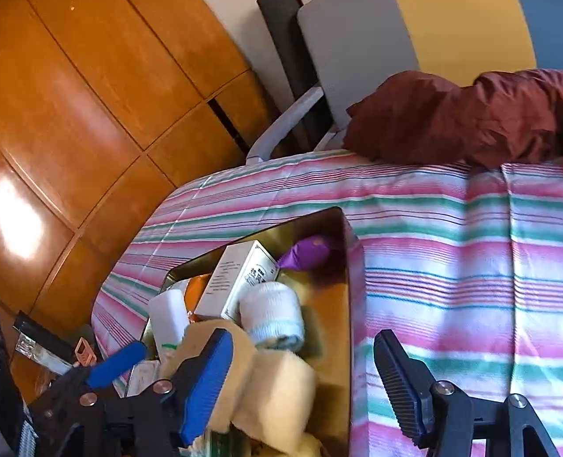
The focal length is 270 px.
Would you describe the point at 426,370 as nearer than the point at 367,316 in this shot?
Yes

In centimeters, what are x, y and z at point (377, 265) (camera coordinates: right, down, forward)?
(9.4, 3.5, 25.3)

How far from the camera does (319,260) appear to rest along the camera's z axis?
261 millimetres

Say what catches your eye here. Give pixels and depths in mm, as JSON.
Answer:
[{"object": "maroon jacket", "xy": [502, 116], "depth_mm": 194}]

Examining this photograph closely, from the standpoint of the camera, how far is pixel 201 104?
3.595 feet

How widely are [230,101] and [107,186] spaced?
0.703m

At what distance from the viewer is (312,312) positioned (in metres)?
0.256

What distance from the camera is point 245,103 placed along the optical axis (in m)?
1.267

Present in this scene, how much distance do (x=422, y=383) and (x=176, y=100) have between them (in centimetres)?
122.3

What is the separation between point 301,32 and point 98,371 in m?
1.080

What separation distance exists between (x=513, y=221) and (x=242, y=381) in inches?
11.12

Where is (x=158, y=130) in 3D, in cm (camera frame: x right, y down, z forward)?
(-49.7, -40.5, 96.4)

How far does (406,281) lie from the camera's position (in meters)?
0.224

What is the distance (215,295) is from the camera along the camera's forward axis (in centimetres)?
27.0

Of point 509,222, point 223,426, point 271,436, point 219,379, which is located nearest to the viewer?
point 219,379

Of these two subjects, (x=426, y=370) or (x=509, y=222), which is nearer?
(x=426, y=370)

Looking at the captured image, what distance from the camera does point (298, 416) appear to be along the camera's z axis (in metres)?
0.143

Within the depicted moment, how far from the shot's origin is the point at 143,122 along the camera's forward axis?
912 mm
